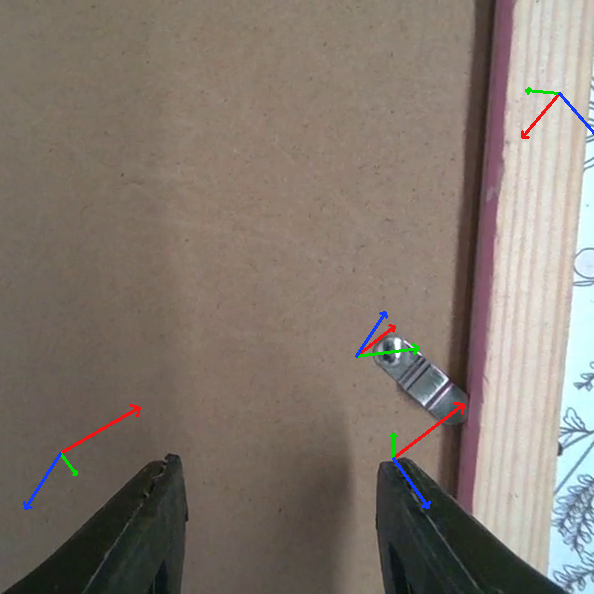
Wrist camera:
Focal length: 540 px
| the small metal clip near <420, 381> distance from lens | 11.2 cm. |
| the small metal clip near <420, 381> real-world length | 2.4 cm. |
